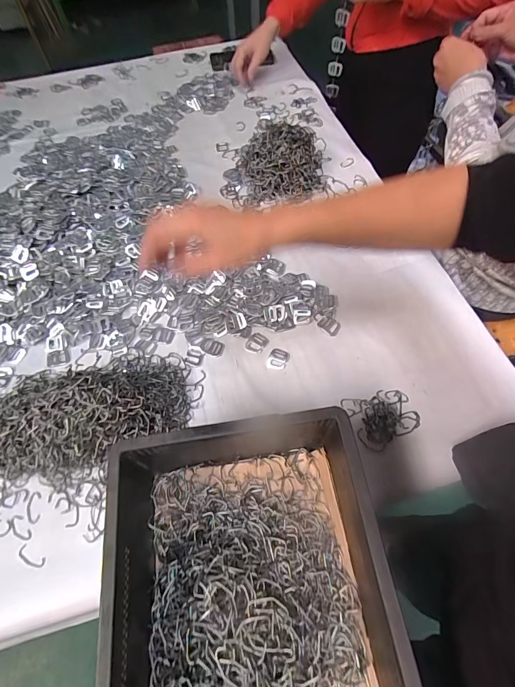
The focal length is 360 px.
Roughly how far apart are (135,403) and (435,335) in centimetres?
45.3

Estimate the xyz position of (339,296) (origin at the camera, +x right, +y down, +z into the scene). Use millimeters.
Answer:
(135, -77, 590)

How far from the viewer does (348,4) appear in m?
0.755

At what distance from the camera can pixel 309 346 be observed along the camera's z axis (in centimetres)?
54.5

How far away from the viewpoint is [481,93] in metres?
0.531

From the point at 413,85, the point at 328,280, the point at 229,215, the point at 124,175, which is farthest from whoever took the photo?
the point at 413,85

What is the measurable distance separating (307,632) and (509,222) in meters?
0.419

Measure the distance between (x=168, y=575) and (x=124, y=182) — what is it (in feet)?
2.070

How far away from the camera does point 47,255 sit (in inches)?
23.30

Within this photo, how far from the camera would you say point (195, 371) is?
0.532 metres

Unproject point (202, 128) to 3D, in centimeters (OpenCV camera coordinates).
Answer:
(-12.5, -49.2, 81.7)

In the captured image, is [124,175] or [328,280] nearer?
[328,280]

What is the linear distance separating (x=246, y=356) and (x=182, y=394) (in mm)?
110

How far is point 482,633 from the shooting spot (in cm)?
31.4

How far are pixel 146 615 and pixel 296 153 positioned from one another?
72.9 cm

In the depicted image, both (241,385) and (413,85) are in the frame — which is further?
(413,85)

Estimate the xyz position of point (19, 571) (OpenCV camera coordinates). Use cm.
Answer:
(-27.5, 26.4, 41.3)

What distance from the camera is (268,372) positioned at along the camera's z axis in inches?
20.86

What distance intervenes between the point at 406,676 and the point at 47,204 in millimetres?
769

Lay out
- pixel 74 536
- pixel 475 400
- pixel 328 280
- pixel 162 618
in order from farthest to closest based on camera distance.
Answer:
pixel 328 280 > pixel 475 400 > pixel 74 536 > pixel 162 618

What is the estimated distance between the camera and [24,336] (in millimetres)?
558

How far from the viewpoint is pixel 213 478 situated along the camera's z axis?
443 mm
